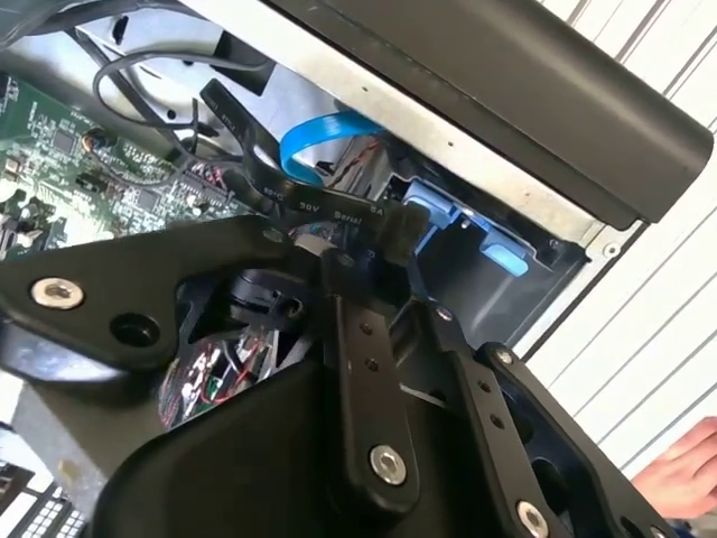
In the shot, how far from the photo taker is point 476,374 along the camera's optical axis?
96 mm

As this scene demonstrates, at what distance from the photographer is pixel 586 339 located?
1.115 ft

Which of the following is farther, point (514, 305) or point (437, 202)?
point (514, 305)

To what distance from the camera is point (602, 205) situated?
132 millimetres

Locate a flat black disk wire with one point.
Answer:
[295,196]

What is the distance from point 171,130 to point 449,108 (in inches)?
8.42

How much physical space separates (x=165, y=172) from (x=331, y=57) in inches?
7.89

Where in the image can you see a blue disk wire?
(326, 132)

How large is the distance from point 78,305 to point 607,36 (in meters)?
0.298

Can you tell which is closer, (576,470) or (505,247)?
(576,470)

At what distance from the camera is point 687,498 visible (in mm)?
497

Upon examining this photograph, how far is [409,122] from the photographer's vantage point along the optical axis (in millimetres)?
125

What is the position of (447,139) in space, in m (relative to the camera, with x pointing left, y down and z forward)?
(-0.026, -0.036, 0.126)

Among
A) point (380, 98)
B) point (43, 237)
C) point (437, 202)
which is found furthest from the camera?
point (43, 237)

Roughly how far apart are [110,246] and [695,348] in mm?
406

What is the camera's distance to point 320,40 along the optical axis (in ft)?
0.386

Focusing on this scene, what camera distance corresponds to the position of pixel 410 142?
0.127 meters

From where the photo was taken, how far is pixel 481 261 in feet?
0.697

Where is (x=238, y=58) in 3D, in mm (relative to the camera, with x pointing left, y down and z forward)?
(49, -86, 181)
